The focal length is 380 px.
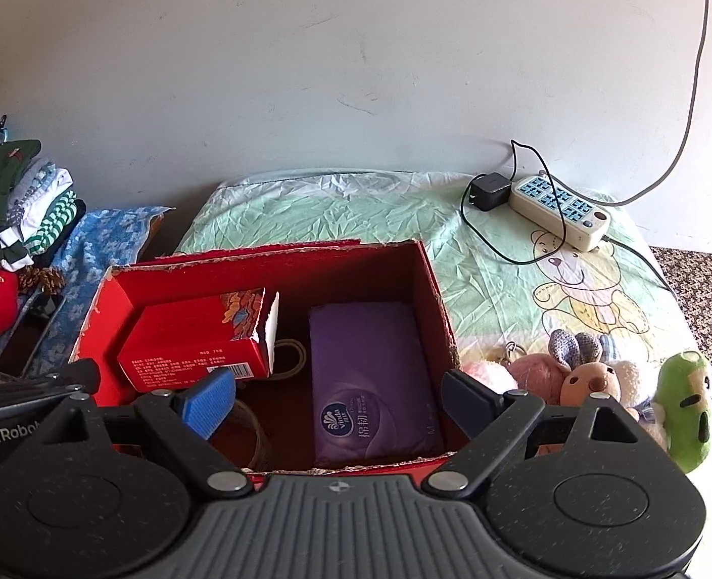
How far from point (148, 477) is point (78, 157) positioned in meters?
0.866

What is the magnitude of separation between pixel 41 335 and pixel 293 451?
0.427 m

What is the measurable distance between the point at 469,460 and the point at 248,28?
2.035ft

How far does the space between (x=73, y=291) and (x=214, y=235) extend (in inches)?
10.28

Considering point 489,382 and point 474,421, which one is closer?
point 474,421

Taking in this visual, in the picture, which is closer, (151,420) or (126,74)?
(151,420)

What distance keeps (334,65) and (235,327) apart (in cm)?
44.3

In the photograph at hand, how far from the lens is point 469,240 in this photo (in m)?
0.515

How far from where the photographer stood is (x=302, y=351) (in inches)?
13.72

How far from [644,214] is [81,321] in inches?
41.72

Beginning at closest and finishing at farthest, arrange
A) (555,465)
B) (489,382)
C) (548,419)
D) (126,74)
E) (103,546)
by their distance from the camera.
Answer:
(103,546) → (555,465) → (548,419) → (489,382) → (126,74)

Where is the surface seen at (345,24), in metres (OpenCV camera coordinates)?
(-0.012, -0.393, 0.461)

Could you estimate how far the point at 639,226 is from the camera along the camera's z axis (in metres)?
0.651

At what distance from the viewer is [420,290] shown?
31.5cm

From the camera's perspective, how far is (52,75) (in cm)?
47.9

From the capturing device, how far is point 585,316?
0.409 meters

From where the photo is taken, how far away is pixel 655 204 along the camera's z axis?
0.608 m

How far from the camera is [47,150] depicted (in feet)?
1.976

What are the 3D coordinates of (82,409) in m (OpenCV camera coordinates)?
(-0.065, 0.030, 0.070)

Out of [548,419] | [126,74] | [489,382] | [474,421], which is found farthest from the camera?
[126,74]

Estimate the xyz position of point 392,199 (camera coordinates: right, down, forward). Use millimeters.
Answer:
(58, -142, 586)

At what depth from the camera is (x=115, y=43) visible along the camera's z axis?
459mm

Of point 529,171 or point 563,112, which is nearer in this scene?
point 563,112
